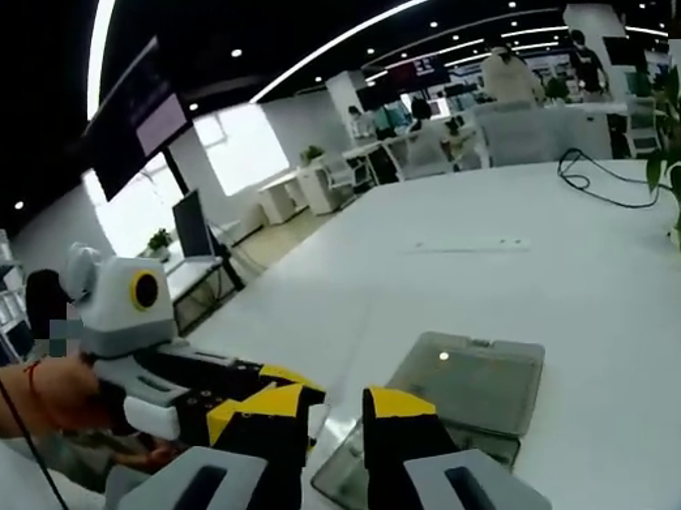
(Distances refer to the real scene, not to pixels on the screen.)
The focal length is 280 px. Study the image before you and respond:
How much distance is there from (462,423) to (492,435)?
3.1 cm

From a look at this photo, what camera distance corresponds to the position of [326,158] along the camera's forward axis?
12.163 ft

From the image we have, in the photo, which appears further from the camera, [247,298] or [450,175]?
[450,175]

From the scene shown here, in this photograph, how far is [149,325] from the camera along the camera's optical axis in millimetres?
148

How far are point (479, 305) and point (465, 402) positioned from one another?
18.2cm

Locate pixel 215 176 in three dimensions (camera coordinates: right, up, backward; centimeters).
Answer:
(-228.4, 146.0, -459.4)

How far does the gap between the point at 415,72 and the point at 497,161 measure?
176.5cm

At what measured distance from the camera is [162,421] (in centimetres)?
9.2

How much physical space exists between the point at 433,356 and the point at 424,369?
2.2cm

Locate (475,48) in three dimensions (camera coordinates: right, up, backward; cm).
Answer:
(308.0, 473.1, -443.3)

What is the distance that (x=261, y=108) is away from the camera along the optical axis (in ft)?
16.69

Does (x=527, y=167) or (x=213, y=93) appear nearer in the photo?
(x=527, y=167)

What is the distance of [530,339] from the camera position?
276 mm

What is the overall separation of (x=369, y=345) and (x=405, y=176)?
2005 mm

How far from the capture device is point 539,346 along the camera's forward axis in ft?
0.76

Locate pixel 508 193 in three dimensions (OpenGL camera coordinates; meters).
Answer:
(0.475, 0.178, -0.669)

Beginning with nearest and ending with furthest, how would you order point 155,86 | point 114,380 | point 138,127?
point 114,380 → point 155,86 → point 138,127

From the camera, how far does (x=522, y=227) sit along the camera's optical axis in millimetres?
497

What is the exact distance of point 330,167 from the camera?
370.6cm

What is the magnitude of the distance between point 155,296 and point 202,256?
2.581 ft

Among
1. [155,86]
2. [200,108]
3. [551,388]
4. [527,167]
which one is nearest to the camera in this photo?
[551,388]

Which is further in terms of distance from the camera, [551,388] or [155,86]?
[155,86]

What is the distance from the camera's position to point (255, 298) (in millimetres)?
719
